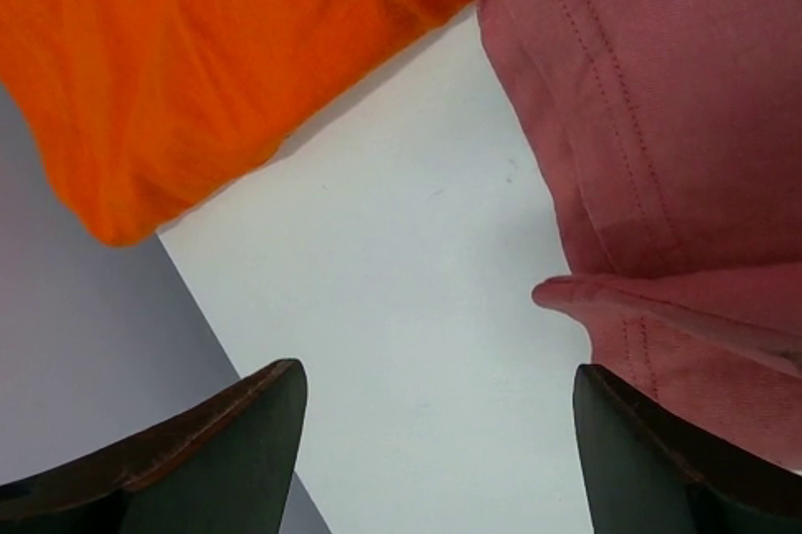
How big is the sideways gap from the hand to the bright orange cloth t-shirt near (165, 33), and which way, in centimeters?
Close to 10.0 centimeters to the left.
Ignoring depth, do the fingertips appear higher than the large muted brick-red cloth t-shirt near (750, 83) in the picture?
No.
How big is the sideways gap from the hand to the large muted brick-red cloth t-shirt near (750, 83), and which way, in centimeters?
Close to 7.2 centimeters to the right.
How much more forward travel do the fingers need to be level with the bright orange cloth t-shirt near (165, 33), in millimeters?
Roughly 134 millimeters ahead of the tips.
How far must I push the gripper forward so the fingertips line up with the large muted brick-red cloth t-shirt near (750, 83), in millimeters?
52 millimeters ahead.
